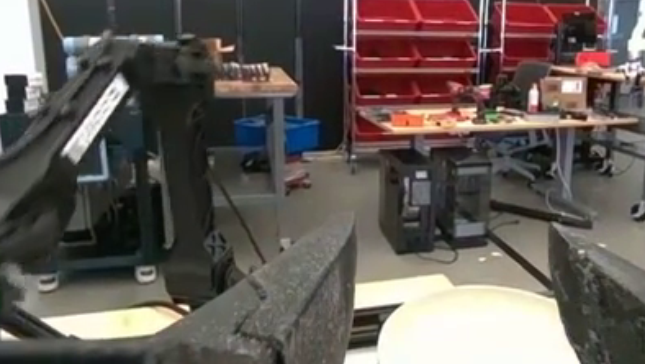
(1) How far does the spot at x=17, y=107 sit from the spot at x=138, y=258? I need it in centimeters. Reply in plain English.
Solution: The straight-line distance between the spot at x=138, y=258 and the spot at x=17, y=107 is 86.6 cm.
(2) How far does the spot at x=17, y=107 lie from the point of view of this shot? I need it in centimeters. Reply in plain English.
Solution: Measured from the camera, the spot at x=17, y=107 is 251.1 cm away.
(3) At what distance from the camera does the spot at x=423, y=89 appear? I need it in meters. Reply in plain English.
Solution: Seen from the camera, the spot at x=423, y=89 lies at a depth of 4.137 m.
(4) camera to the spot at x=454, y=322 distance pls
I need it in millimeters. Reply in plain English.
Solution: Seen from the camera, the spot at x=454, y=322 lies at a depth of 433 mm.
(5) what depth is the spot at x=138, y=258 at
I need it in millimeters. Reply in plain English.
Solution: The spot at x=138, y=258 appears at a camera distance of 2732 mm.
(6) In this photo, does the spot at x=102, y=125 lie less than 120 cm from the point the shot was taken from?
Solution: Yes
